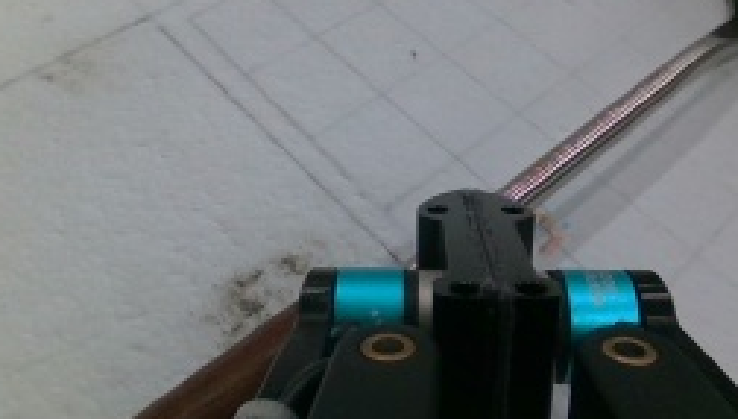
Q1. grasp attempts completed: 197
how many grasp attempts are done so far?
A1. 197 grasp attempts

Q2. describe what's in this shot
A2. A black gripper with shiny blue cylindrical parts is over a marked white surface with a few dark smudges, along with a thin metal rod and a brown handle-like piece.

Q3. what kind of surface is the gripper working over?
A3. White surface with thin grid lines

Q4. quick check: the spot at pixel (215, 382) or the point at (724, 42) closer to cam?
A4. The spot at pixel (215, 382), it seems.

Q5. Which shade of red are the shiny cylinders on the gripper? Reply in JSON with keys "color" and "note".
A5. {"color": "bright blue", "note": "the cylinders are not red"}

